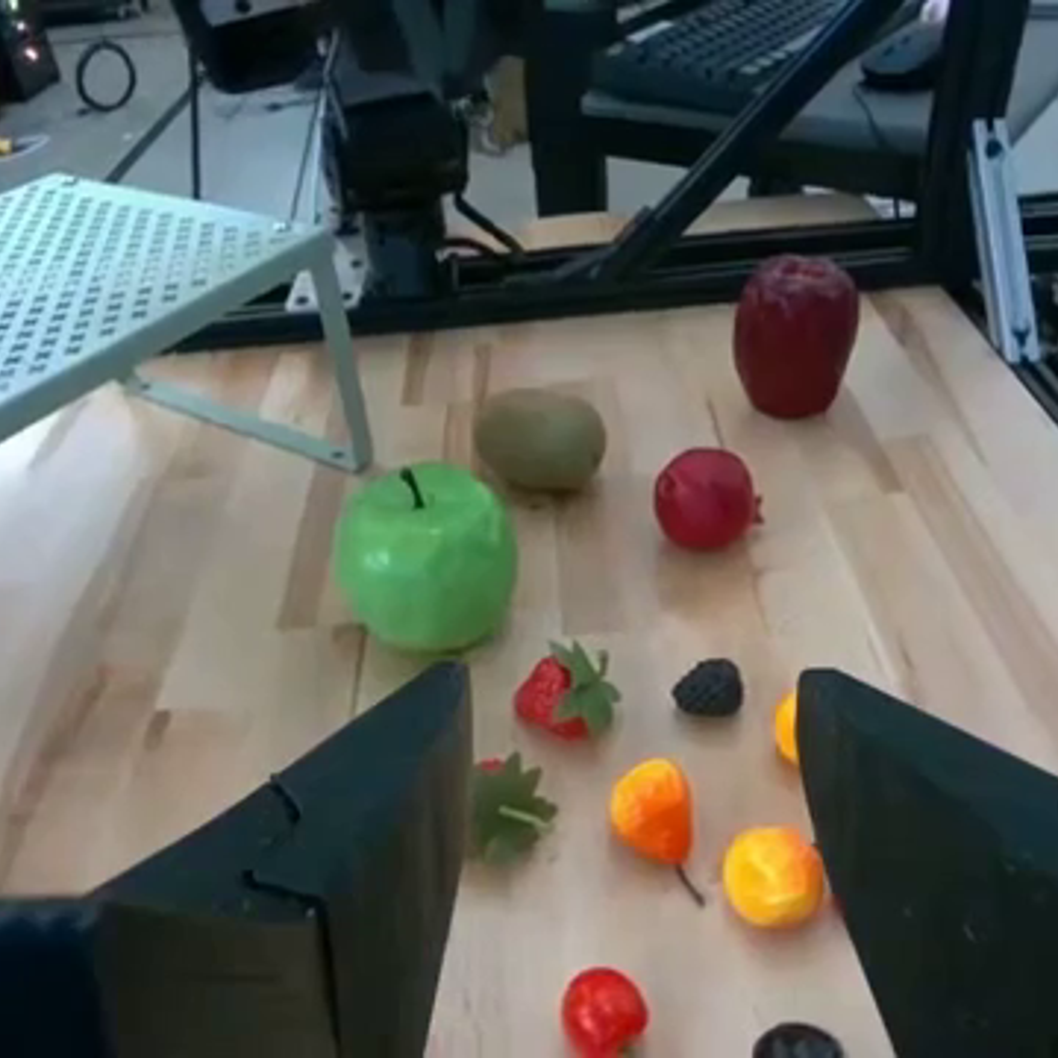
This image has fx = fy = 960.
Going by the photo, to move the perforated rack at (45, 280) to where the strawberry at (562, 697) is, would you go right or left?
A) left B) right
B
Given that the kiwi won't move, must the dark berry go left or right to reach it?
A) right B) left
B
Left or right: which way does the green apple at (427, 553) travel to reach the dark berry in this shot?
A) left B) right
B
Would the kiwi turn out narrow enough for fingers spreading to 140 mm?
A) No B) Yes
B
